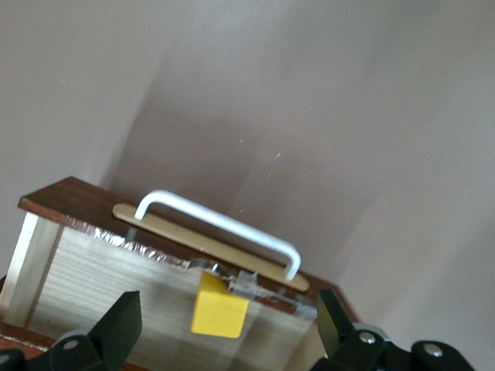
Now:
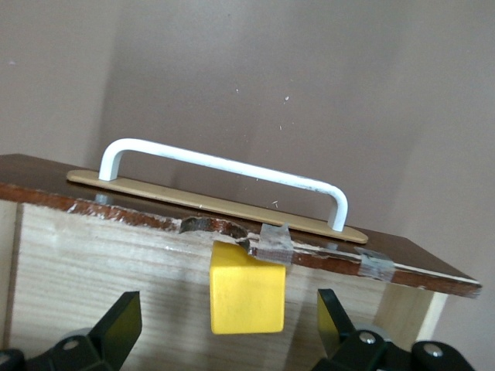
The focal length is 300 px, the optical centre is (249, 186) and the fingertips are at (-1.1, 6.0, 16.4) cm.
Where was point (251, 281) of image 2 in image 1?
[225, 304]
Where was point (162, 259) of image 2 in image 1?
[163, 270]
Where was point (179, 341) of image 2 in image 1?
[162, 328]
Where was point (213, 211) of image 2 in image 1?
[210, 254]
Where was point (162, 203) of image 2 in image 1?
[177, 244]
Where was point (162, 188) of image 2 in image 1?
[176, 228]
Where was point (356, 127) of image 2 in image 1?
[326, 186]
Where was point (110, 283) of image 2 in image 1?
[120, 280]
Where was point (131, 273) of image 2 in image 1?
[137, 275]
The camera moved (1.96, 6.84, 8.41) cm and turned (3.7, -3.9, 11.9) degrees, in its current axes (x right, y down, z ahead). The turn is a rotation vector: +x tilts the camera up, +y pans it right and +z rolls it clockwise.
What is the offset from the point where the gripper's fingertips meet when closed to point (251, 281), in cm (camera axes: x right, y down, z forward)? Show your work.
Same point in image 1: (225, 304)
Lens distortion: small
With the camera's turn undone = (225, 304) rotated by (-3.7, 3.9, -11.9) degrees = (273, 327)
Shift in y = 327 - 281 = 46 px
Pixels from centre = 327 - 186 = 141 px
Depth = (focal length * move down - pixels from centre * move ahead) / shift = (300 * 6.84 - 141 * 8.41) / 46 = (2052 - 1185.81) / 46 = 866.19 / 46 = 18.8 cm
Right of the camera = (x - centre x) * depth / focal length = (251 - 249) * 18.8 / 300 = 0.1 cm
Down from the camera = (y - centre y) * depth / focal length = (281 - 186) * 18.8 / 300 = 6.0 cm
From the fingertips = (right, down, depth) - fingertips = (0.1, 6.0, 18.8) - (-1.1, 6.0, 16.4) = (1.2, 0.0, 2.4) cm
Is that point where the fingertips would close? no
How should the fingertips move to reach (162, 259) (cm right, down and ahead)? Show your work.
Same point in image 1: (163, 270)
Lens distortion: small
With the camera's turn undone = (163, 270) rotated by (-3.7, 3.9, -11.9) degrees = (204, 304)
Shift in y = 304 - 259 = 45 px
Pixels from centre = 304 - 186 = 118 px
Depth = (focal length * move down - pixels from centre * move ahead) / shift = (300 * 6.84 - 118 * 8.41) / 45 = (2052 - 992.38) / 45 = 1059.62 / 45 = 23.5 cm
Right of the camera = (x - centre x) * depth / focal length = (162 - 249) * 23.5 / 300 = -6.8 cm
Down from the camera = (y - centre y) * depth / focal length = (259 - 186) * 23.5 / 300 = 5.7 cm
From the fingertips = (right, down, depth) - fingertips = (-6.8, 5.7, 23.5) - (-1.1, 6.0, 16.4) = (-5.7, -0.3, 7.1) cm
Is that point where the fingertips would close? no
